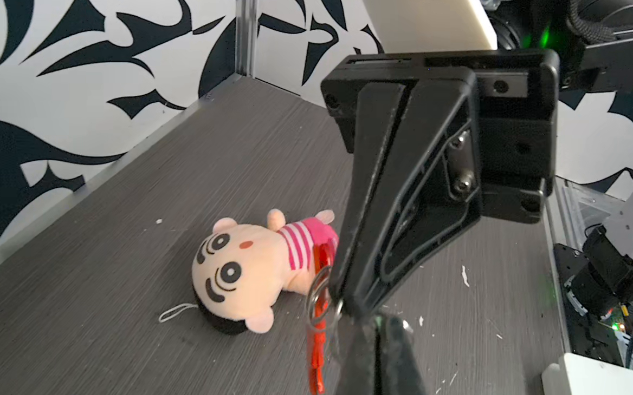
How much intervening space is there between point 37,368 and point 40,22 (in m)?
0.35

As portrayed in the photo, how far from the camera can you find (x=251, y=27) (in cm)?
82.3

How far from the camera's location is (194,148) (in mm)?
678

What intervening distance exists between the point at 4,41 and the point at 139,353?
35.0 centimetres

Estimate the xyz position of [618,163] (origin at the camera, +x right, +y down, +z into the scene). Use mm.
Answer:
(658, -65, 698)

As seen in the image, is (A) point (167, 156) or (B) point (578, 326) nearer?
(B) point (578, 326)

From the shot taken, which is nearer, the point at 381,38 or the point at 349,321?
the point at 349,321

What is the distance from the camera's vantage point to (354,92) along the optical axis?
157 millimetres

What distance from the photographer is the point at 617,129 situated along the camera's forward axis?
654 millimetres

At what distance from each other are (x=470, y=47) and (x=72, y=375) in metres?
0.48

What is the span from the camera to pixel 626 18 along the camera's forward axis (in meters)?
0.18

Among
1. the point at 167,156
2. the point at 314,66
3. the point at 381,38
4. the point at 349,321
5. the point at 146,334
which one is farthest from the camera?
the point at 314,66

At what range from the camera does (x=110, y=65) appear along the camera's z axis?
574 mm

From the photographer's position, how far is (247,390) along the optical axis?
44.6cm

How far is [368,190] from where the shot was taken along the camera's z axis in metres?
0.12

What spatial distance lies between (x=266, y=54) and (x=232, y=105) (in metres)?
0.18

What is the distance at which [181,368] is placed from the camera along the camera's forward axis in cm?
45.5

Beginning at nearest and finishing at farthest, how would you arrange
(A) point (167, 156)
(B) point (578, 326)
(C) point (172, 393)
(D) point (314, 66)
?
1. (C) point (172, 393)
2. (B) point (578, 326)
3. (A) point (167, 156)
4. (D) point (314, 66)

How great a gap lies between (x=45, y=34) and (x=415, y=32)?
50.5cm

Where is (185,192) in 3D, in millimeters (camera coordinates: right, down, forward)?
(-196, -14, 611)

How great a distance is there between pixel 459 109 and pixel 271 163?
569 mm

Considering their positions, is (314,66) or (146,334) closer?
(146,334)

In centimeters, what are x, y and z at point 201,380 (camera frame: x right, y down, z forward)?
(-11.6, 17.6, 44.8)
